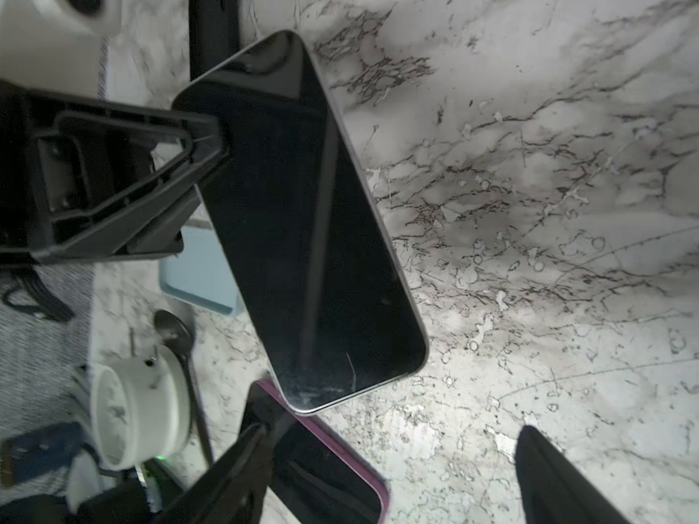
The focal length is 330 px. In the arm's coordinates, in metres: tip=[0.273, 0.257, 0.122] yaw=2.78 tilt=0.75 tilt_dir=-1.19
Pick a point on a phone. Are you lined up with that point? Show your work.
Phone: at (309, 220)
Going straight down, the gripper lands at: (491, 363)
Gap right in the image ≈ -0.052 m
Gap up in the image ≈ 0.069 m
Image right, in the arm's axes = (cos(yaw), sin(yaw)) = (cos(2.78), sin(2.78)) = (-0.935, 0.354)
Image up, in the arm's axes = (-sin(yaw), cos(yaw)) = (-0.354, -0.935)
Move = gap right · image right + gap up · image up = -0.052 · (-0.935, 0.354) + 0.069 · (-0.354, -0.935) = (0.024, -0.083) m
Target = tip + move = (0.273, 0.257) + (0.024, -0.083) = (0.297, 0.174) m
Length of the move = √(0.024² + (-0.083)²) = 0.086 m
Lined up (within 0.02 m)? 0.086 ≥ 0.02, so no
